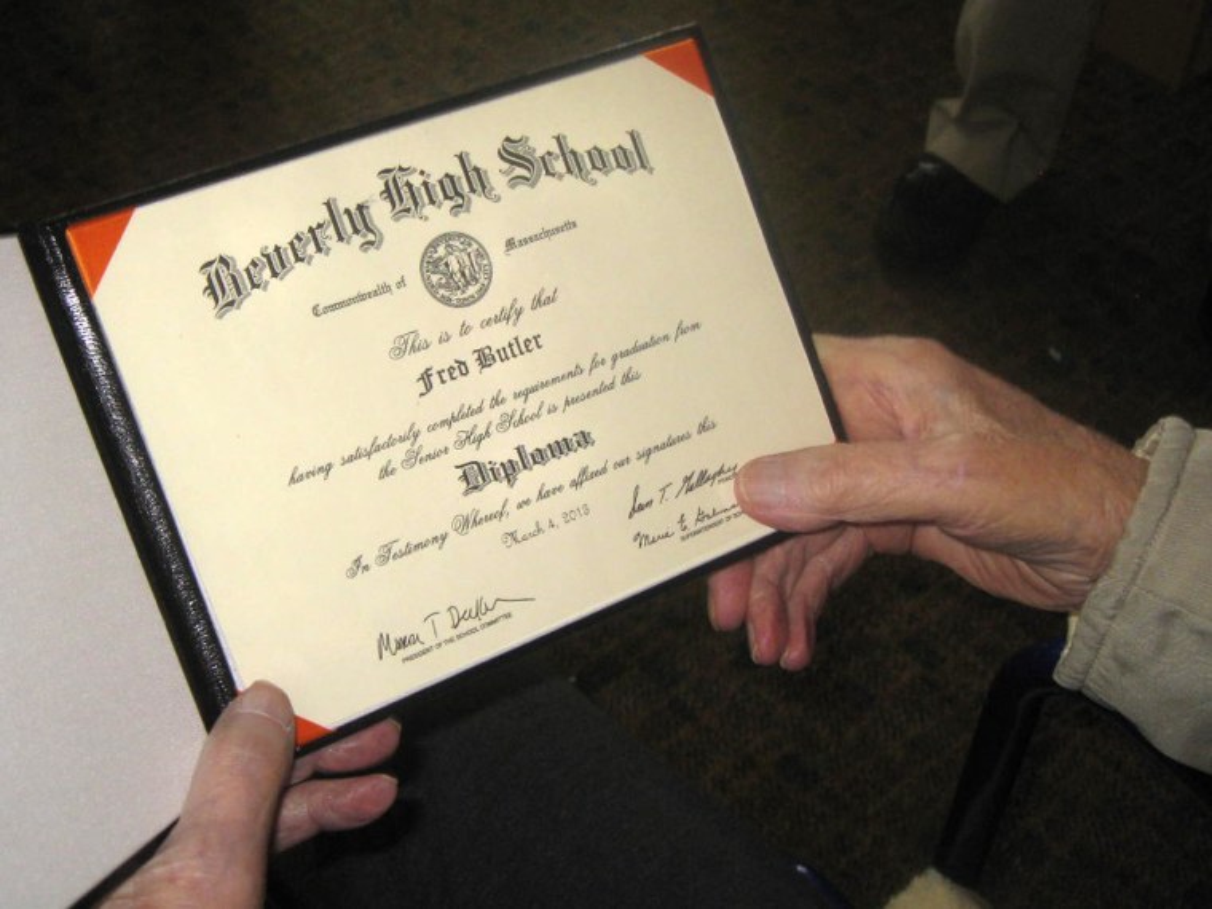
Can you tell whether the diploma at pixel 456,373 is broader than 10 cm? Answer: Yes
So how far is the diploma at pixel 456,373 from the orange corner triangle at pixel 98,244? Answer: The distance of the diploma at pixel 456,373 from the orange corner triangle at pixel 98,244 is about 13.6 cm.
